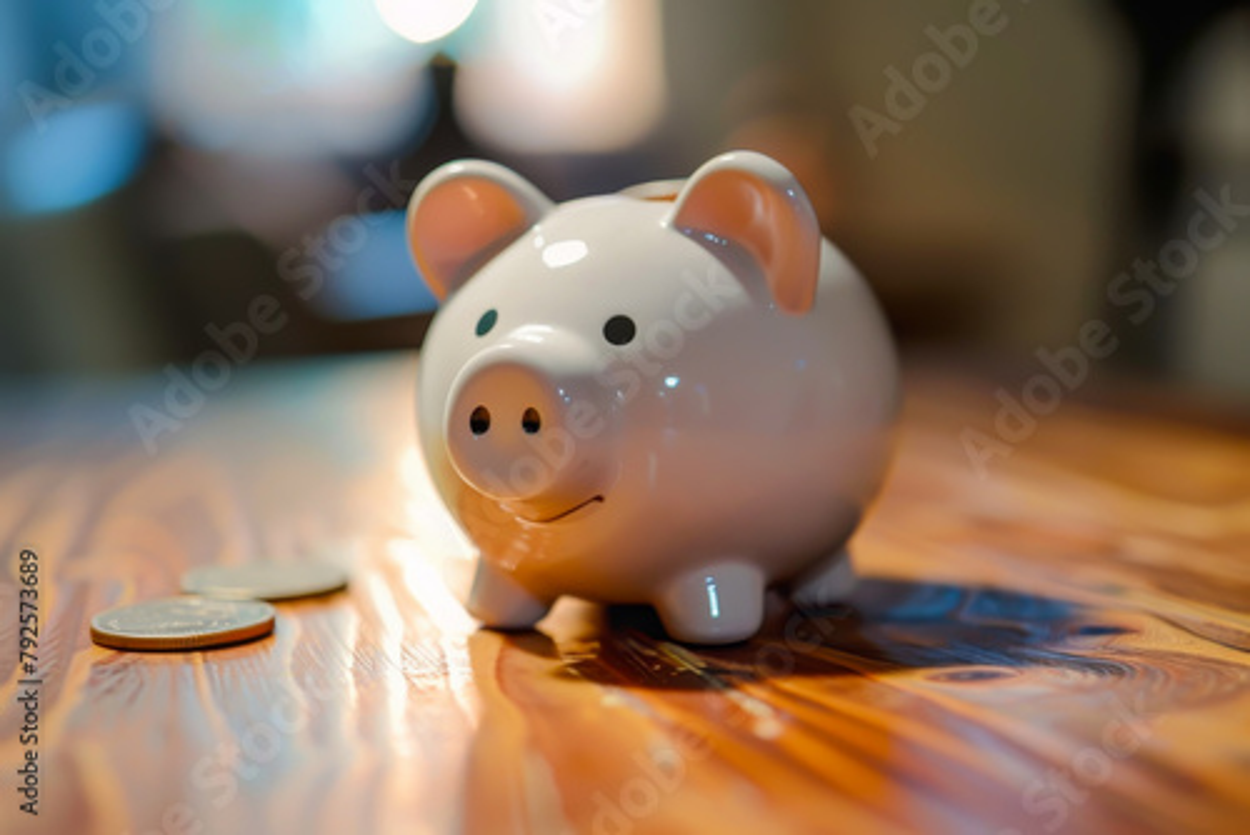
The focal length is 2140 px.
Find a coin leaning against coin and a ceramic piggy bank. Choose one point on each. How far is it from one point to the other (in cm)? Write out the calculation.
Coin leaning against coin: at (181, 623), depth: about 30.0 cm
Ceramic piggy bank: at (648, 393), depth: about 27.6 cm
Offset in the image plane: about 7.3 cm
Depth offset = 30.0 - 27.6 = 2.4 cm
Distance = sqrt(offset in the image plane^2 + depth offset^2) = sqrt(7.3^2 + 2.4^2) = 7.7 cm
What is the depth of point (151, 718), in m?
0.262
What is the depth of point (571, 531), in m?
0.281
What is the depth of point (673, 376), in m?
0.276
